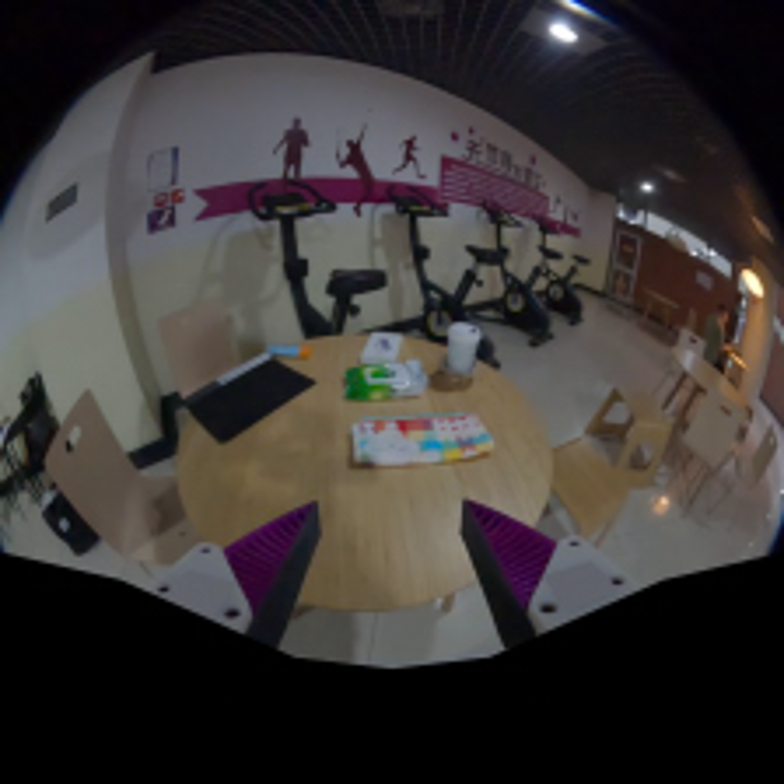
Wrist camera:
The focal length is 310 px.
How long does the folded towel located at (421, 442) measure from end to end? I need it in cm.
Around 30.0 cm
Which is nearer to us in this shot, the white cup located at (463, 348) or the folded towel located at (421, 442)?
The folded towel
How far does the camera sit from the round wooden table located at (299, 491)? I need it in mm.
Around 527 mm
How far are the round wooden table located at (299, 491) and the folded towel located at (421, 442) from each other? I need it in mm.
Around 267 mm
